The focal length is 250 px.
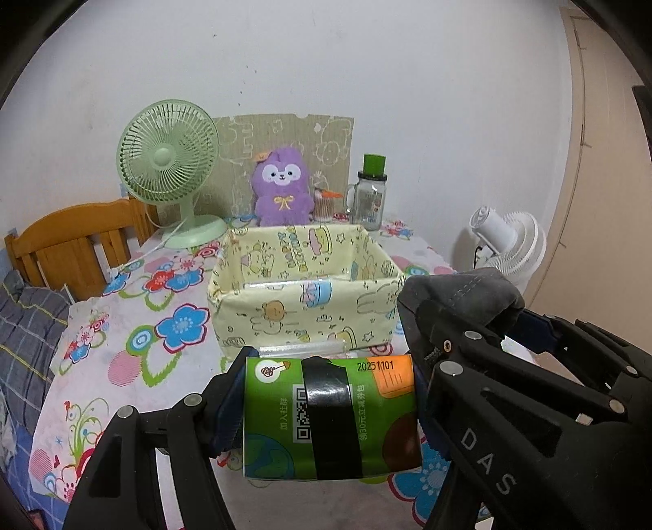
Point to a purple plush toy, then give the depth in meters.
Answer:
[281,191], 0.530 meters

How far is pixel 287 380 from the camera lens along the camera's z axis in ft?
0.300

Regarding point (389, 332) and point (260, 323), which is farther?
point (389, 332)

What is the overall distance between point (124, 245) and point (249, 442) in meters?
0.807

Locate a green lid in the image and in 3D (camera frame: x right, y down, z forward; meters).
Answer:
(374, 165), at (0.105, -0.276, 0.525)

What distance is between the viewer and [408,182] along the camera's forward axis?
690mm

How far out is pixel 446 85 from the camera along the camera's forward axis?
0.517 m

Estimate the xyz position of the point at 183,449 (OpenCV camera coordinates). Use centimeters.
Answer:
(-3.9, 4.4, 4.8)

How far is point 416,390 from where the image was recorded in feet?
0.297

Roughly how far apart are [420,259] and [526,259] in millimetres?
400

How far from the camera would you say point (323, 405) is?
0.286 ft

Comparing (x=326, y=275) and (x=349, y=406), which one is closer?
(x=349, y=406)

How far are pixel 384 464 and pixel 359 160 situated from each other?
2.278 ft

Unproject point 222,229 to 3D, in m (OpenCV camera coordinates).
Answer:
(-0.254, -0.132, 0.551)

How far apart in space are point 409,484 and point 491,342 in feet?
0.563

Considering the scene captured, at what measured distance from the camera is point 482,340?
75 millimetres

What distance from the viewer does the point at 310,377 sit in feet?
0.304

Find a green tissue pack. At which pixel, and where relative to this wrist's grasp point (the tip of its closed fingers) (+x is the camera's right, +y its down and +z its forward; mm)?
(330,420), offset (1, 16, -46)

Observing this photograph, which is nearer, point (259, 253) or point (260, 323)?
point (260, 323)

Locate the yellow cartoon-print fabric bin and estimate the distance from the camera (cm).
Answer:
[303,294], 21.9 cm

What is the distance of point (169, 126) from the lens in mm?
314

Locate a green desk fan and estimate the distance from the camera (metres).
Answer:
[171, 179], 0.371 metres
